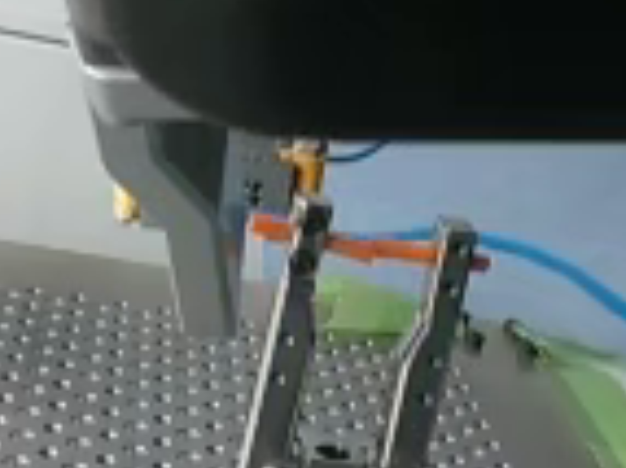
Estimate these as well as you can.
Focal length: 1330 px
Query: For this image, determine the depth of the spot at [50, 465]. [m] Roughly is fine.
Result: 0.47m
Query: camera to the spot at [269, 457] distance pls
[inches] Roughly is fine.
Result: 9in
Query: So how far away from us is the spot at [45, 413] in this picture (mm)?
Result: 503mm
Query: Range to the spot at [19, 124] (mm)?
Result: 1120mm
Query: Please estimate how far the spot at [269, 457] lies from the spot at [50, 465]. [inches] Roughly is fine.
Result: 10in
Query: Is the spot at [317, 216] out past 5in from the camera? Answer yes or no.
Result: yes
